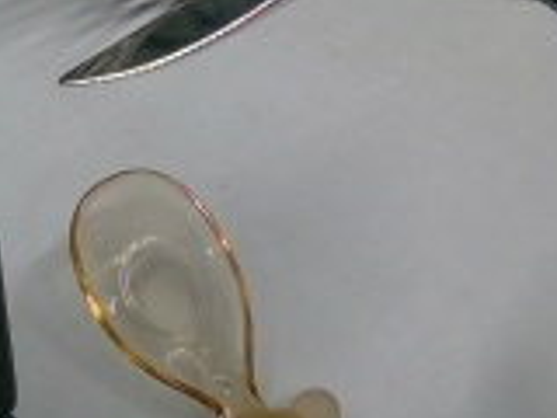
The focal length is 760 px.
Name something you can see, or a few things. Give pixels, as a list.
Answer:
- clear plastic spoon (161,287)

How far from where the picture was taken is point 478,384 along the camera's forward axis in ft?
0.454

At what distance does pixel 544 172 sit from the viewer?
0.171 meters

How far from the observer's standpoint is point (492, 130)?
0.177 metres

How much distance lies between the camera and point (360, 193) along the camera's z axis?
163mm

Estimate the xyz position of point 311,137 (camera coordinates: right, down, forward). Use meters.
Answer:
(0.008, -0.016, 0.171)

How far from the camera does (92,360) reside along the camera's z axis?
0.444 feet

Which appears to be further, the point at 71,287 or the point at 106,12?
the point at 106,12

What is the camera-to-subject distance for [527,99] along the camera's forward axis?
0.185m

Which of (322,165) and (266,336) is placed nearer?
(266,336)

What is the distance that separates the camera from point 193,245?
150 mm

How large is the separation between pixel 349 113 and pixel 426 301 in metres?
0.051

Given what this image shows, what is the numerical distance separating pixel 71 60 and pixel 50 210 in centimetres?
4.4

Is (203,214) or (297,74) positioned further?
(297,74)

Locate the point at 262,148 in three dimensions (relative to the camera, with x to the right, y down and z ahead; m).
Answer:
(-0.003, -0.013, 0.168)

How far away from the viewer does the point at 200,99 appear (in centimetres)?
17.5
